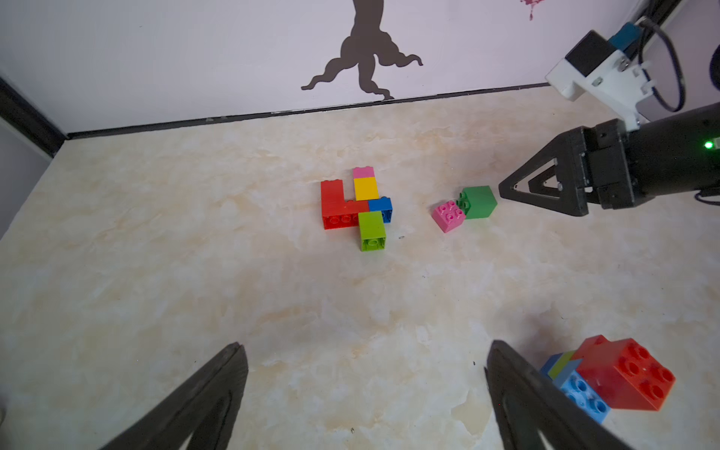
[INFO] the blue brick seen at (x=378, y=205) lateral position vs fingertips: right: 21 millimeters
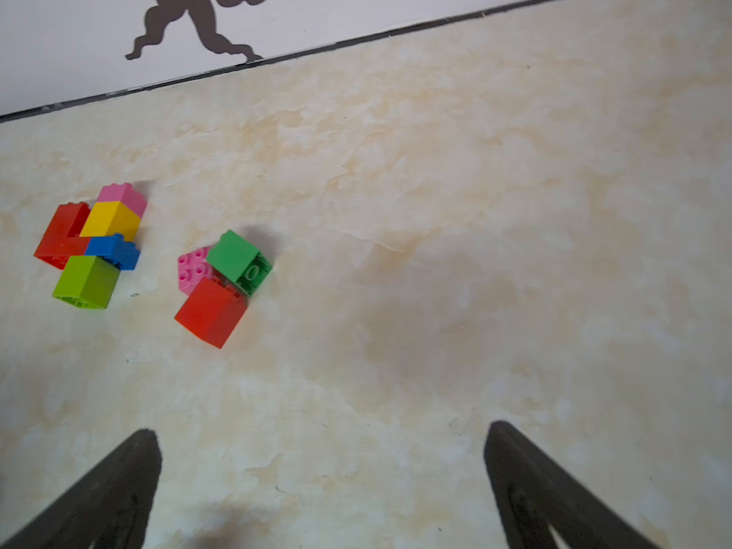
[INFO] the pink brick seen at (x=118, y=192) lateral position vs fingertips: left: 213 millimeters
